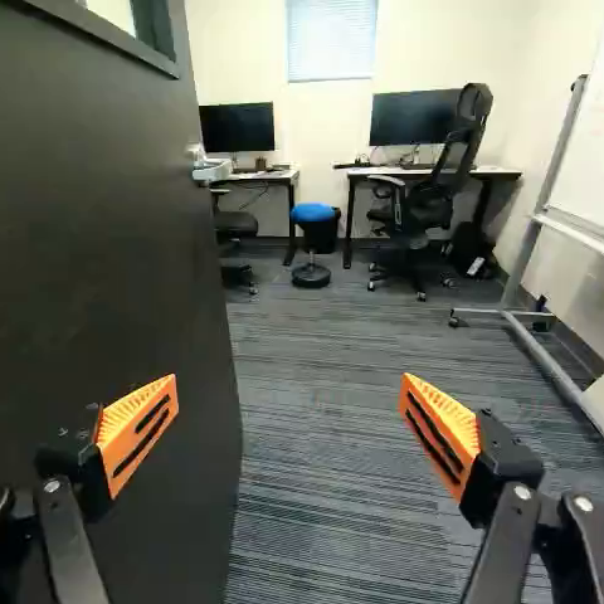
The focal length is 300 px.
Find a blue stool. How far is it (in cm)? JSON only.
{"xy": [317, 219], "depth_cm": 209.2}
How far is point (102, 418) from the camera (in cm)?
13.6
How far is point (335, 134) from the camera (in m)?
2.730
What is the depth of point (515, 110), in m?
2.319
